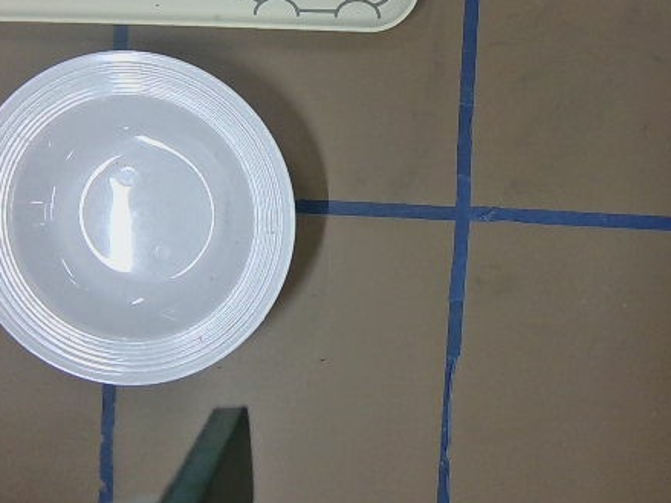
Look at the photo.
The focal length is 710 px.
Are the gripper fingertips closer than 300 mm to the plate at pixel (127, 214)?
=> no
